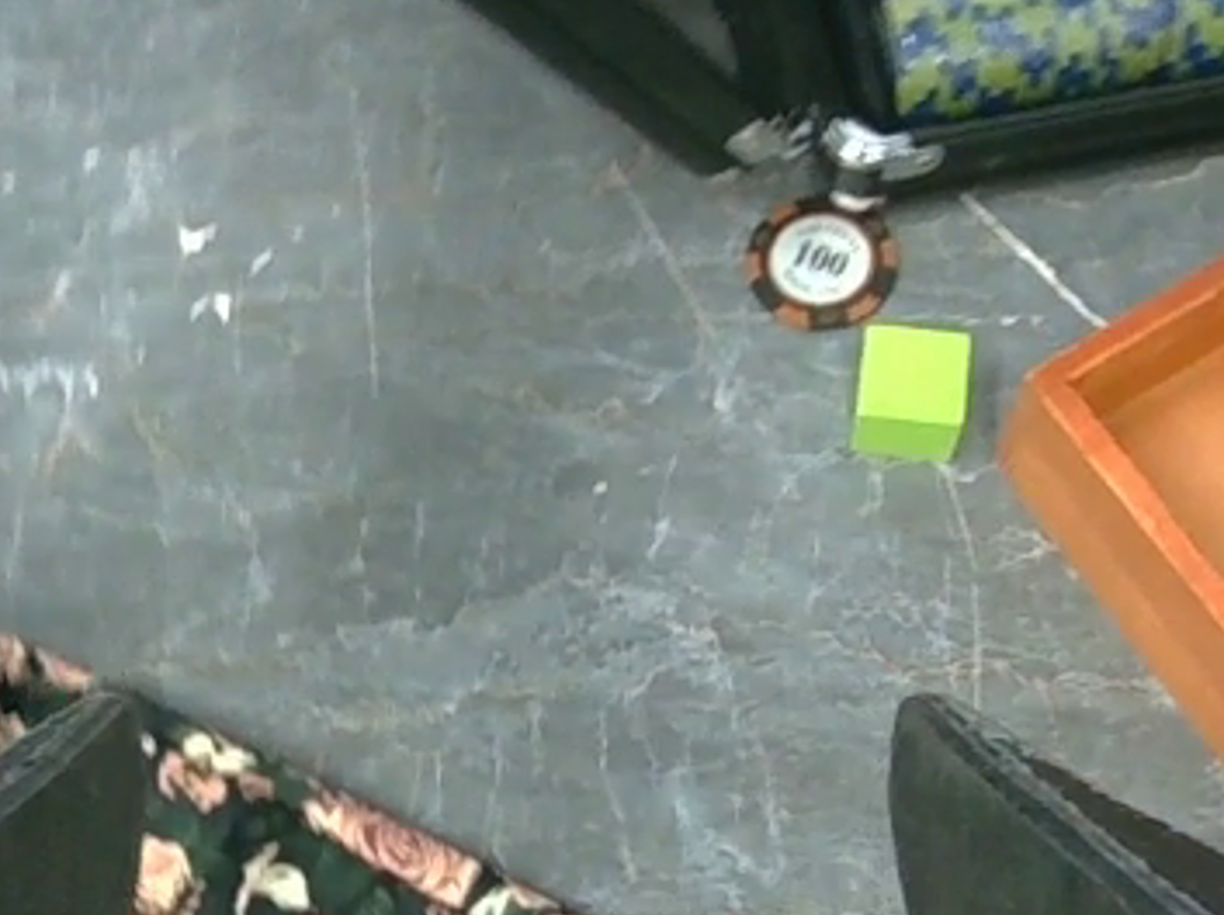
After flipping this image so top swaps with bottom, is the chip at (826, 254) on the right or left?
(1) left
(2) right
(2) right
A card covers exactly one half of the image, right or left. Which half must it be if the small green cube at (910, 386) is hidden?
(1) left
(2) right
(2) right
